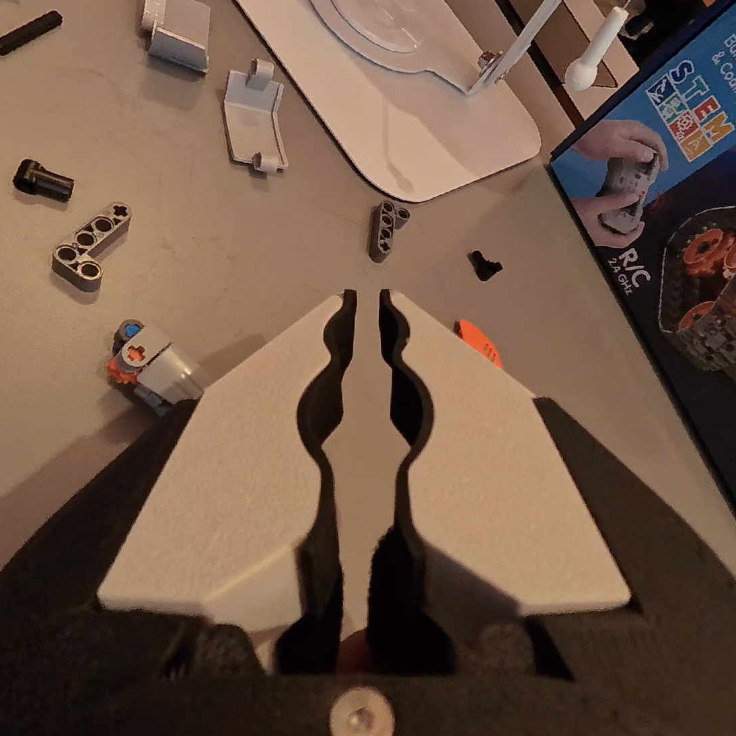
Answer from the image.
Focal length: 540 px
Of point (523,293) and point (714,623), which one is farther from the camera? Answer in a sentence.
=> Point (523,293) is more distant.
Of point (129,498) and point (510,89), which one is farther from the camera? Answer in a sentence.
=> Point (510,89) is more distant.
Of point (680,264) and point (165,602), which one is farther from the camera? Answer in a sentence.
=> Point (680,264) is more distant.
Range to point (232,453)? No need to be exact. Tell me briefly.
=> Depth: 8 cm.
